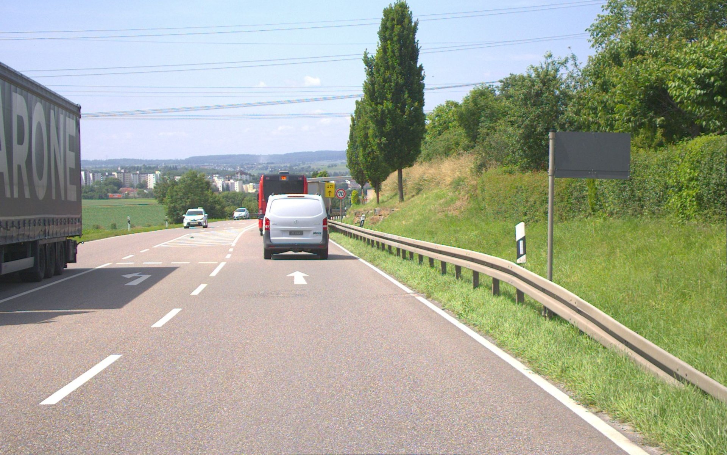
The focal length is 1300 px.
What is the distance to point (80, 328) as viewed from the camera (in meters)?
16.2

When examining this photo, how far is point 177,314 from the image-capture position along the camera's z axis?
1809 centimetres

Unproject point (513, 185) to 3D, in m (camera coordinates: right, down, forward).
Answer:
(5.36, -1.30, 45.57)

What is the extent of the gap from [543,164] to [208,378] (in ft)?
124

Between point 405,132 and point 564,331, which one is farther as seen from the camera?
point 405,132

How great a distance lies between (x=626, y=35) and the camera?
4002cm

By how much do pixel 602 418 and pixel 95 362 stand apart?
5486 millimetres

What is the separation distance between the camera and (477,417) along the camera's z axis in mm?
9327

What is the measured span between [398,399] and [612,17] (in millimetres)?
40013

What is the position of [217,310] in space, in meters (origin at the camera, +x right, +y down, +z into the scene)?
(-2.10, 1.27, 18.92)

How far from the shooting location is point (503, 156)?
175 ft

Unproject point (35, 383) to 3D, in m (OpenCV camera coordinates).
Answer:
(-2.80, 1.37, 11.15)

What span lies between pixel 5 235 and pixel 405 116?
4787 cm

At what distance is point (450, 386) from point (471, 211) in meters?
41.6

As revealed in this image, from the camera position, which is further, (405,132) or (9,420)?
(405,132)

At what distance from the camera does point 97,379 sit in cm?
1140

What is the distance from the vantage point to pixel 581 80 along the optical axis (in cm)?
4883

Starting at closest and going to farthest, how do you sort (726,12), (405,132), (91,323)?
(91,323), (726,12), (405,132)

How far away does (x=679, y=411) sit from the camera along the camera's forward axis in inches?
329

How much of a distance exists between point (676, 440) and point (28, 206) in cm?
1794

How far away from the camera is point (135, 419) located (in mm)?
9298

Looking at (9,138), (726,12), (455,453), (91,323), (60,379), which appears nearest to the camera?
(455,453)
